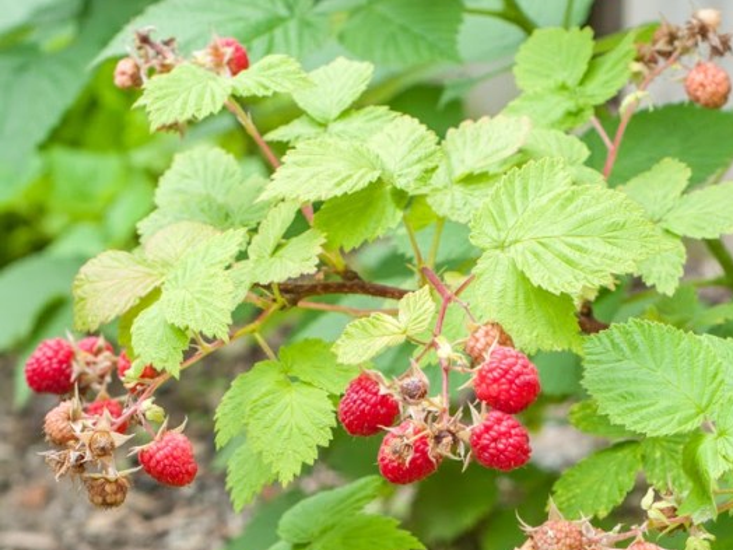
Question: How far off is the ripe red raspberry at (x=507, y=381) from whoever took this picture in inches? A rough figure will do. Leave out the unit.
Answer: 23

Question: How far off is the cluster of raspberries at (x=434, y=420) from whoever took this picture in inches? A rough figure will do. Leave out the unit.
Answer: 24

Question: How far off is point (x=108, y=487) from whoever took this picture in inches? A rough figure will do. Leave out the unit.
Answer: 25

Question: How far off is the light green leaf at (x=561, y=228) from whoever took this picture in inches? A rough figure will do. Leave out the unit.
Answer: 25

